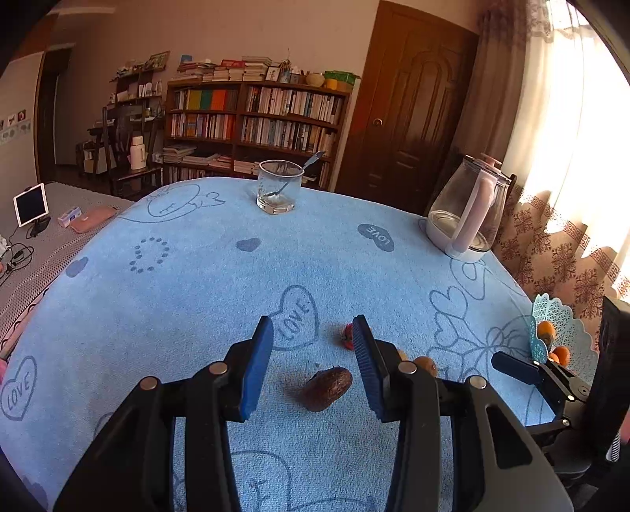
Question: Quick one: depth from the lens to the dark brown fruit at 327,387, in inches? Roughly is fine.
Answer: It's about 6 in away.

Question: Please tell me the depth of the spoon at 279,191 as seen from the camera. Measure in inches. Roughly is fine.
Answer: Looks like 15 in.

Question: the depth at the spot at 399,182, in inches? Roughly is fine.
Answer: The camera is 74 in from the spot at 399,182.

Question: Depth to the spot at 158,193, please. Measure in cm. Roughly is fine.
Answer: Its depth is about 37 cm.

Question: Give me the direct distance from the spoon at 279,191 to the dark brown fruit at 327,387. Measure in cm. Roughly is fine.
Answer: Just about 31 cm.

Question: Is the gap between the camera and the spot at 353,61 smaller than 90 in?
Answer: Yes

